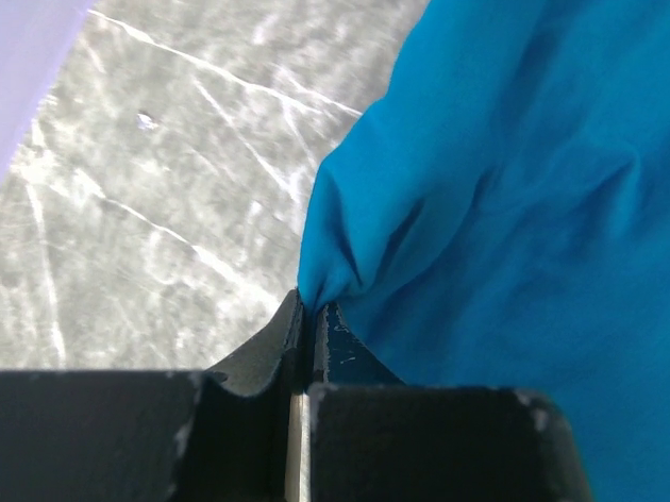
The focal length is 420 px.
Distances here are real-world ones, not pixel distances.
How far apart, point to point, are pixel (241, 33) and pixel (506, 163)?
Pixel (241, 33) and pixel (506, 163) sit about 17.0 cm from each other.
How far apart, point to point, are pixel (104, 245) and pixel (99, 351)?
Pixel (104, 245) and pixel (99, 351) sit about 6.8 cm from each other.
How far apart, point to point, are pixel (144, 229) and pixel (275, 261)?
Pixel (144, 229) and pixel (275, 261) sit about 9.2 cm from each other.
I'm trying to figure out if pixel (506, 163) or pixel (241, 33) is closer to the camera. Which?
Between pixel (506, 163) and pixel (241, 33), the one closer to the camera is pixel (506, 163).
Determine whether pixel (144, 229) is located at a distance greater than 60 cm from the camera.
nope
